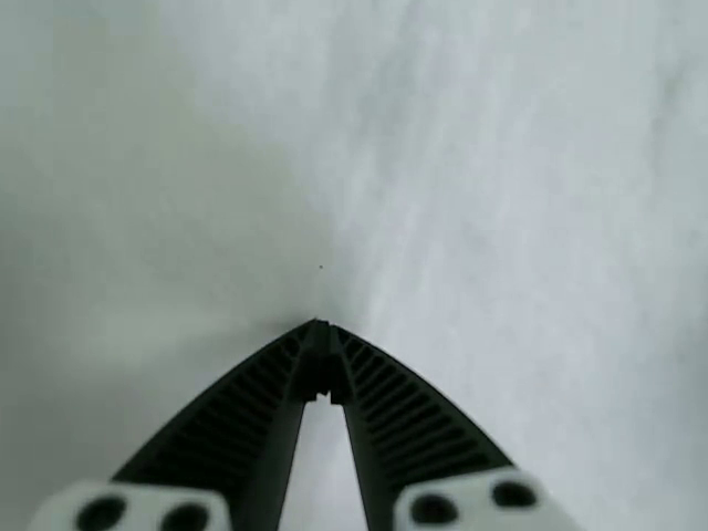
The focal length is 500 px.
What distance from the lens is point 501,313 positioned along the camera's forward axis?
126 mm

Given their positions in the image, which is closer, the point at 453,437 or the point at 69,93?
the point at 453,437

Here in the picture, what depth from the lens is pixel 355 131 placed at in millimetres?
119

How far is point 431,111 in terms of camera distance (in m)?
0.117

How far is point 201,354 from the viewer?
0.439 ft

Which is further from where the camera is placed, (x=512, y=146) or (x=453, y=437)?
(x=512, y=146)

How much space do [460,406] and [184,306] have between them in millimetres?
77

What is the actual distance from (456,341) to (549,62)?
0.069 metres

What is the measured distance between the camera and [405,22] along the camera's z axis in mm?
113

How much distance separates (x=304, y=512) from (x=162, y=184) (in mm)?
98

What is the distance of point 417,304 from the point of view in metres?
0.127

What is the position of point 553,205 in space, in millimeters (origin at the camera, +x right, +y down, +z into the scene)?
(48, -14, 119)

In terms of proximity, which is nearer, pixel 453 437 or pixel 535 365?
pixel 453 437

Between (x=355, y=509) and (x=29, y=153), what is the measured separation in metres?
0.128

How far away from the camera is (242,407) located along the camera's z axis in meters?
0.096

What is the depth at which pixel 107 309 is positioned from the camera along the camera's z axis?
5.25 inches

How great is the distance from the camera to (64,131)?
0.124 metres

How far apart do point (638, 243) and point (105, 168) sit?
131 millimetres

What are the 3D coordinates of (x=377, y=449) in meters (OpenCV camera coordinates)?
(0.004, 0.032, 0.087)

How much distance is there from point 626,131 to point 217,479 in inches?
4.39

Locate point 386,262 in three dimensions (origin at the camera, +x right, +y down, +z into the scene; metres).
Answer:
(0.008, -0.001, 0.125)
